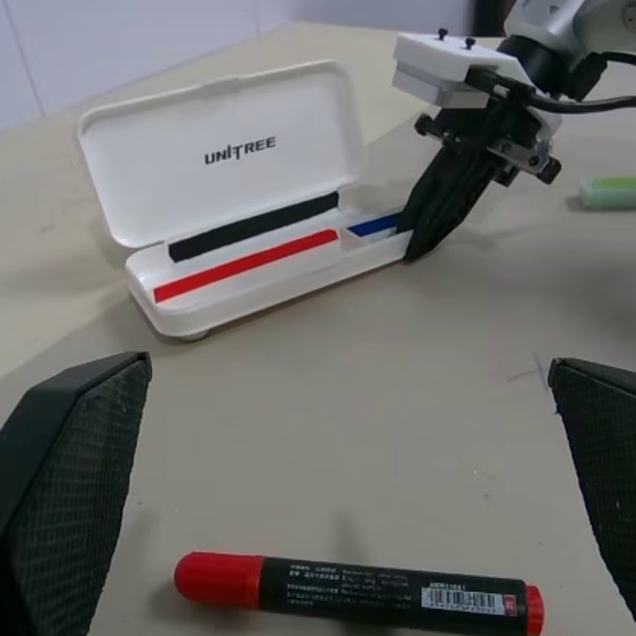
Out of the red marker at column 405, row 598 and the case, closest to the camera is the red marker.
The longest side of the red marker at column 405, row 598 is approximately 0.109 m.
A string stretched from the red marker at column 405, row 598 to the case at column 222, row 175 would measure 0.266 m.
A gripper closing on the red marker at column 405, row 598 needs an opening of about 0.015 m.
